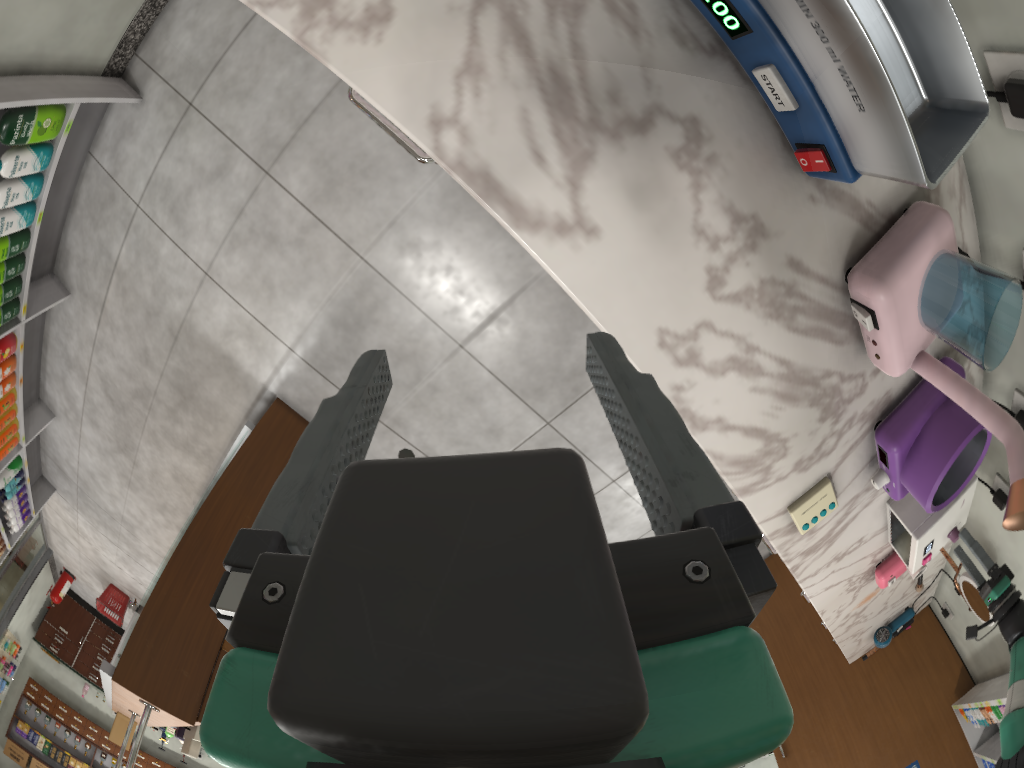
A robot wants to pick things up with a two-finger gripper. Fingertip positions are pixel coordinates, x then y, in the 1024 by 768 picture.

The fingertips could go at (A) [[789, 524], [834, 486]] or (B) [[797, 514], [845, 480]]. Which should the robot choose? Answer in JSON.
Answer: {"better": "A", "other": "finger_hits_object"}

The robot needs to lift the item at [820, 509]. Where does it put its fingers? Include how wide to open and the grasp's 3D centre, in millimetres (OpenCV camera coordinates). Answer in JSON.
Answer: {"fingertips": [[786, 524], [836, 485]], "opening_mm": 90, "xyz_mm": [409, 165, 447]}

